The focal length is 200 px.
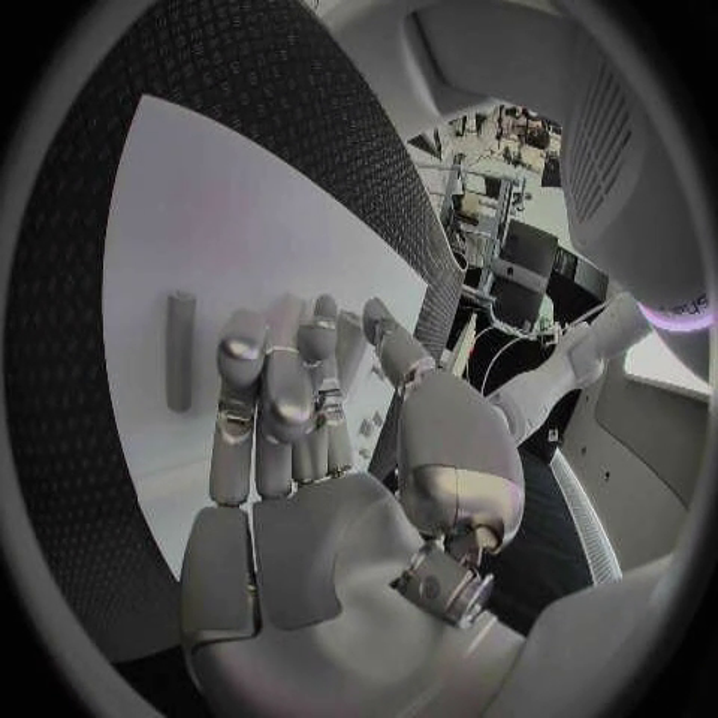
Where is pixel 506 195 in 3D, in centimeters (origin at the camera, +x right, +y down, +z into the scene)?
(92.6, -79.0, 85.3)

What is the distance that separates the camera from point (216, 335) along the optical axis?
0.340 ft

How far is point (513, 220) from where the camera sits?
890 mm

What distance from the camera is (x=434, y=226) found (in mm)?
297

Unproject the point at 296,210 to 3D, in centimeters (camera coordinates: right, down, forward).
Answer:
(-3.8, -7.8, 11.5)

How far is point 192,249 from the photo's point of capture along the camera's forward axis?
3.00 inches

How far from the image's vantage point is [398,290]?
0.257 meters

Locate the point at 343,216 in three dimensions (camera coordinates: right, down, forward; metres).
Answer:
(-0.009, -0.091, 0.146)

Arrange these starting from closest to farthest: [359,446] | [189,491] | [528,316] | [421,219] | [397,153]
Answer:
[189,491], [397,153], [421,219], [359,446], [528,316]

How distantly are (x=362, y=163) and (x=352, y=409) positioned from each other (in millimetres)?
224

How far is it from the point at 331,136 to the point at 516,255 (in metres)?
1.321

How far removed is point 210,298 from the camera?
0.093 meters

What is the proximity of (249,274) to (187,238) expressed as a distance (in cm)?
4.0

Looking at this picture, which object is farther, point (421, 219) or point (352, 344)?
point (421, 219)

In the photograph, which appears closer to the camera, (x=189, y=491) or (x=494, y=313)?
(x=189, y=491)

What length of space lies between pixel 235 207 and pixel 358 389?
204 millimetres

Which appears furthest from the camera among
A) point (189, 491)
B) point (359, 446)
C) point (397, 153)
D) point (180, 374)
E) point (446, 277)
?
point (446, 277)

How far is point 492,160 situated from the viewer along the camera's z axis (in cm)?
177.6

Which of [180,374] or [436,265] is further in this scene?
[436,265]

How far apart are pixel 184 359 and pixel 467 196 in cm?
154.9

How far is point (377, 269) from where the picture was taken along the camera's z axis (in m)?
0.204

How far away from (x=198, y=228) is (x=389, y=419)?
1.382ft

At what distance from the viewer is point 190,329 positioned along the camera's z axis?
79 millimetres
